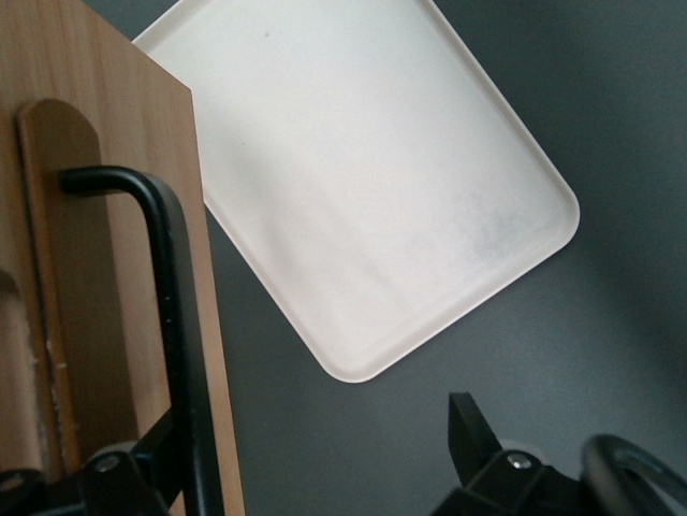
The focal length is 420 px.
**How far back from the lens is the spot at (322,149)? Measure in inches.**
14.8 inches

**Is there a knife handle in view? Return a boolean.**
False

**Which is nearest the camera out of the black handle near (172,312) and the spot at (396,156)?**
The black handle near (172,312)

